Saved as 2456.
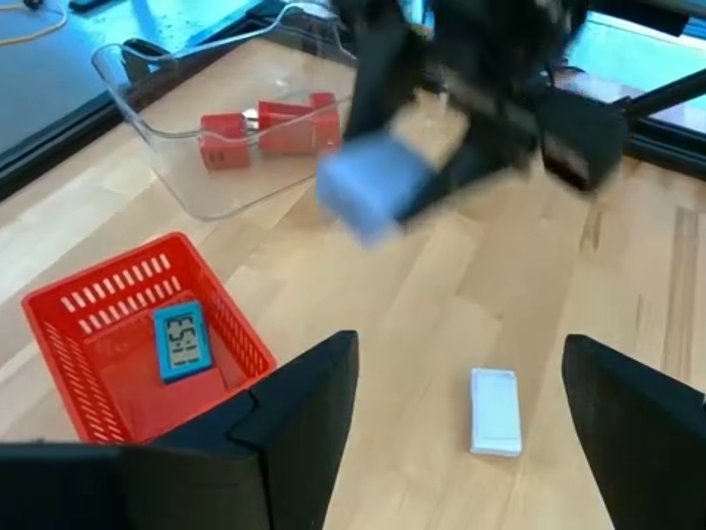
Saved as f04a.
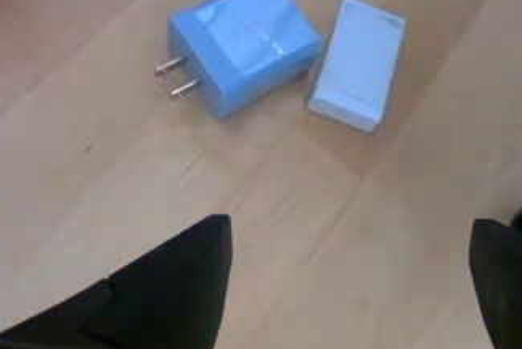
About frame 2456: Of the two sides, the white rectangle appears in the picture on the right.
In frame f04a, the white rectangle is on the right.
